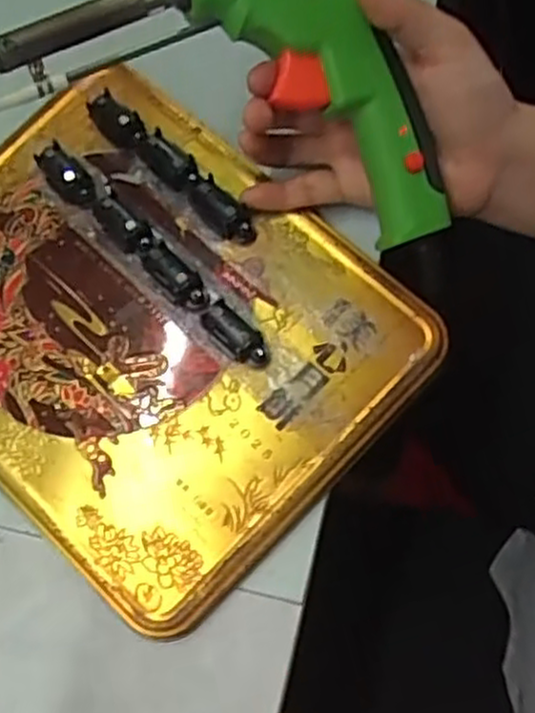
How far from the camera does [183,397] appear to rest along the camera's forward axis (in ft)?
1.14

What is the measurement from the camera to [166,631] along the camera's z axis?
31.4 centimetres

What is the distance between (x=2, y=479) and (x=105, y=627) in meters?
0.08

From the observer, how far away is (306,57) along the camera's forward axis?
330mm

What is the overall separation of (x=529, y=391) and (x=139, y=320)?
14.58 inches

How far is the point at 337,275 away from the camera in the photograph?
36.0 cm

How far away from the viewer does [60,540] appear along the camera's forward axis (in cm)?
32.8

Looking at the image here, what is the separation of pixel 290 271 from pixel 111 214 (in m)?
0.09

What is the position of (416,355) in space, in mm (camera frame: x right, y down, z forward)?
(66, 0, 344)

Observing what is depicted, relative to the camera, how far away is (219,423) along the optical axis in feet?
1.12

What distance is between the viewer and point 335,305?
0.35 m

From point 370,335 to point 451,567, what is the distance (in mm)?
225

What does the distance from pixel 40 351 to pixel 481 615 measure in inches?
13.18

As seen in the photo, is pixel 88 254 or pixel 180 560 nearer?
pixel 180 560

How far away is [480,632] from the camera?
1.642 ft

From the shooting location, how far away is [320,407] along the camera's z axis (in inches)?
13.38

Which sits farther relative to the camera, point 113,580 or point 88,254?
point 88,254

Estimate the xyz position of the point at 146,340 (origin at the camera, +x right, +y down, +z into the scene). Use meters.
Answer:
(-0.057, -0.007, 0.356)

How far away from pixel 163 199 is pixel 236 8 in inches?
3.75

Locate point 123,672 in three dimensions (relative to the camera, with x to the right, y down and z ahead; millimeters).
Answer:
(-63, 139, 321)
